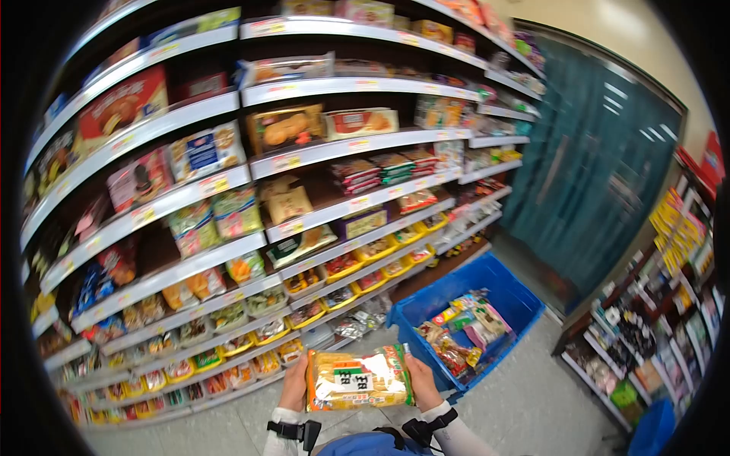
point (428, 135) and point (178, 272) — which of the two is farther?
point (428, 135)

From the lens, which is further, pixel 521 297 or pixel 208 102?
pixel 521 297

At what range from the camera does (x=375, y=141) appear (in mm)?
628

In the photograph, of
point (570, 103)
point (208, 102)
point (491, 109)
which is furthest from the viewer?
point (570, 103)

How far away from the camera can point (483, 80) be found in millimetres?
910

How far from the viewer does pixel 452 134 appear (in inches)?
32.35

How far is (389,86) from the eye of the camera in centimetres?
53.5

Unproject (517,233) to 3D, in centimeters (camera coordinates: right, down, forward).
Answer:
(120.1, -1.9, 171.7)

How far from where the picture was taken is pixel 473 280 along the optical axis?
109.6 centimetres

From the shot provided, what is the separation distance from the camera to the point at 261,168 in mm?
471

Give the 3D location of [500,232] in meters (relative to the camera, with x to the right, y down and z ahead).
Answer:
(1.106, -0.024, 1.858)

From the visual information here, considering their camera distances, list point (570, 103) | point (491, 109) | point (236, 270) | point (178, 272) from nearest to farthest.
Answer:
point (178, 272) < point (236, 270) < point (491, 109) < point (570, 103)

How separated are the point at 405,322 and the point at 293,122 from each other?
690 millimetres

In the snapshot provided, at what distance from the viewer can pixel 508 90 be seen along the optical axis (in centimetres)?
98.1

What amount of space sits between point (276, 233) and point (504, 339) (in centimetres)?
107.1

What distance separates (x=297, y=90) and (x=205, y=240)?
0.430 metres

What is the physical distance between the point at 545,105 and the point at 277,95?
5.534 feet

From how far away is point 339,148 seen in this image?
0.594 metres

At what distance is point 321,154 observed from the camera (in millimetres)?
570

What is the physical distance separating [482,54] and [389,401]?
1.213 metres

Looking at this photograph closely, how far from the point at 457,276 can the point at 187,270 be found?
100.8 centimetres

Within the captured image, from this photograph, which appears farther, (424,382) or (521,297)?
(521,297)

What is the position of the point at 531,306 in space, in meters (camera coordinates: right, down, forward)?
(0.695, 0.316, 0.836)
